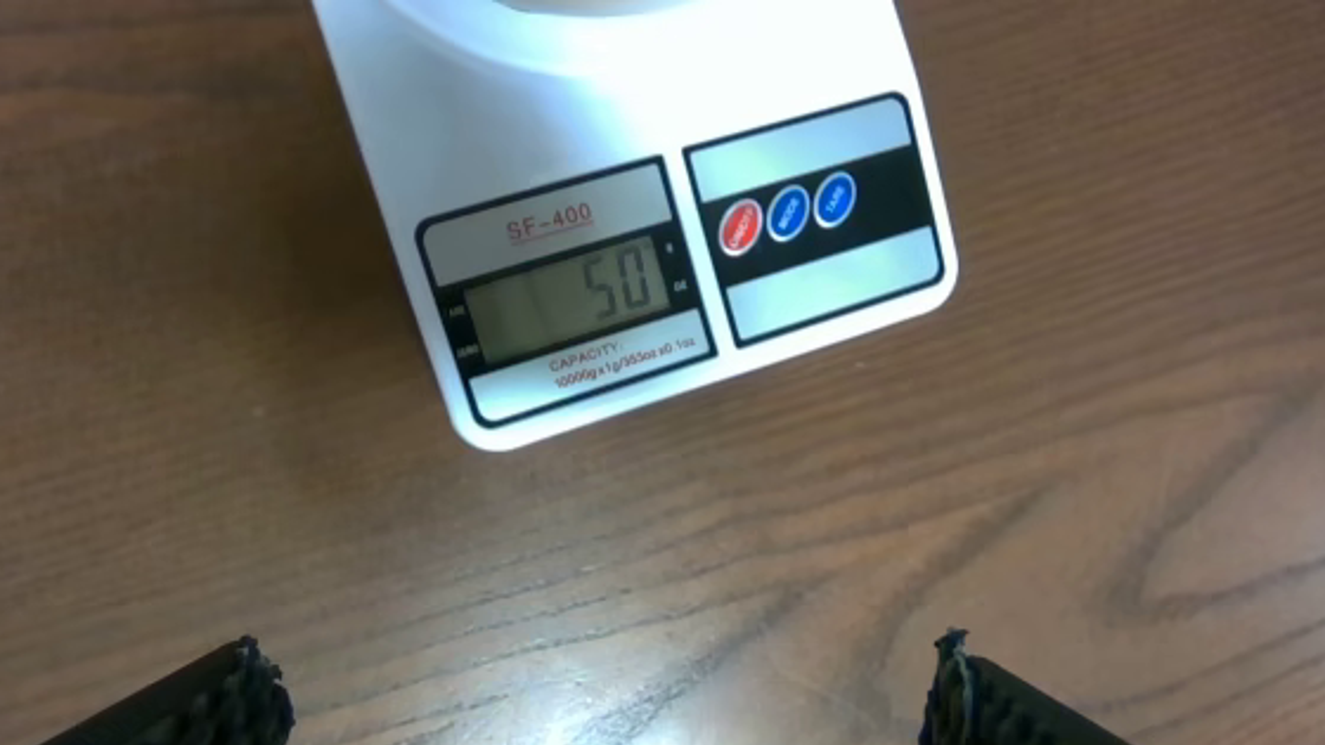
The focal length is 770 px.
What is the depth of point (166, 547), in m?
0.199
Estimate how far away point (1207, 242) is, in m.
0.256
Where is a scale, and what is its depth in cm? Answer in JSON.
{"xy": [649, 162], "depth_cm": 20.2}
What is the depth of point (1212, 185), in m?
0.257
